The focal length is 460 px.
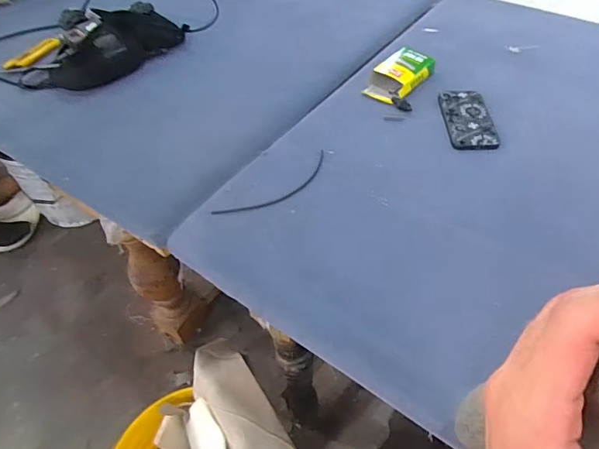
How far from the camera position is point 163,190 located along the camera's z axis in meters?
0.742

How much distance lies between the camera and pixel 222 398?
2.807ft

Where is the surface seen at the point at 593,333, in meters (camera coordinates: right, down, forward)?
(0.106, 0.039, 0.161)

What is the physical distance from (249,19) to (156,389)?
3.372 ft

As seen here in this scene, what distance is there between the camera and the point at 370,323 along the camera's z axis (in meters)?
0.587

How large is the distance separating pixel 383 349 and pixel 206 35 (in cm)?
81.8

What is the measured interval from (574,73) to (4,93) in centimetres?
113.9

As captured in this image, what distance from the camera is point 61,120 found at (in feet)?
2.691

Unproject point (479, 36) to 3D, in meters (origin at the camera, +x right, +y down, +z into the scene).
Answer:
(0.400, -0.417, 1.000)

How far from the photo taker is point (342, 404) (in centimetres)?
123.4

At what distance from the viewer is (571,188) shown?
2.159 ft

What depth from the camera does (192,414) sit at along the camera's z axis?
2.967 feet

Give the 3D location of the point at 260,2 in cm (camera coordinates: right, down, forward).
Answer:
(-9.4, -54.2, 111.6)

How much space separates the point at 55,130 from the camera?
2.605 feet

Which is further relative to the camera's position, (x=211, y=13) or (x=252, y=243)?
(x=211, y=13)

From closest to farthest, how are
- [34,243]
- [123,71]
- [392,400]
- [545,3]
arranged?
[392,400] → [123,71] → [545,3] → [34,243]

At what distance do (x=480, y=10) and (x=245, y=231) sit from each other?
0.866m

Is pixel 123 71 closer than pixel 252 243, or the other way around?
pixel 252 243

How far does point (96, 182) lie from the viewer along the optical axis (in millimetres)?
719

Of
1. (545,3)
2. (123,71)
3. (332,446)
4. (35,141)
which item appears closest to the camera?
(35,141)

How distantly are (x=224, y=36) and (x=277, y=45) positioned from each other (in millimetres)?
122

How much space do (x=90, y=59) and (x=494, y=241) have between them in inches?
32.75
